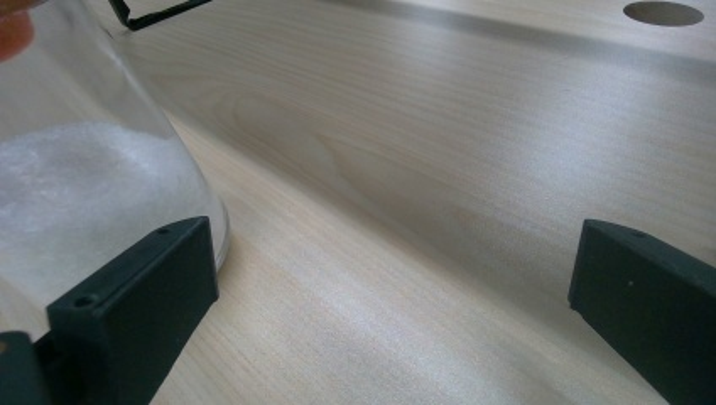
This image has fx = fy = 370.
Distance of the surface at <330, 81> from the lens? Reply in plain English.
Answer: Along the camera's viewing axis, the surface at <330, 81> is 0.281m out.
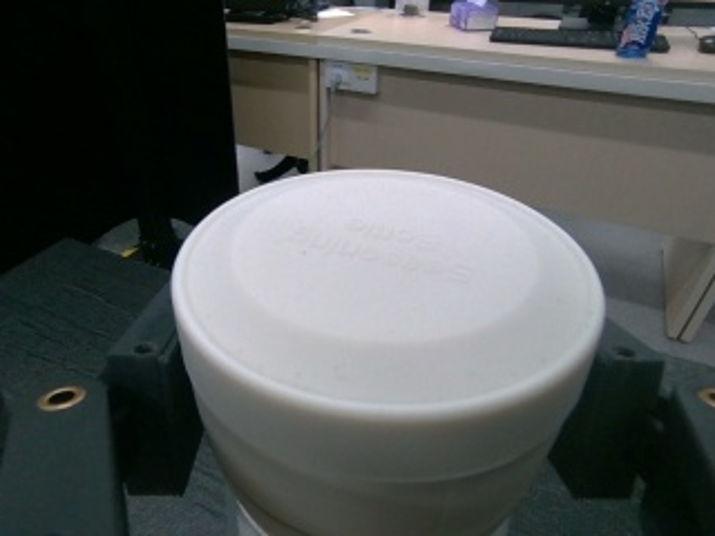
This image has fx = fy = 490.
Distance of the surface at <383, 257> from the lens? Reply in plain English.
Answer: Along the camera's viewing axis, the surface at <383, 257> is 0.076m out.
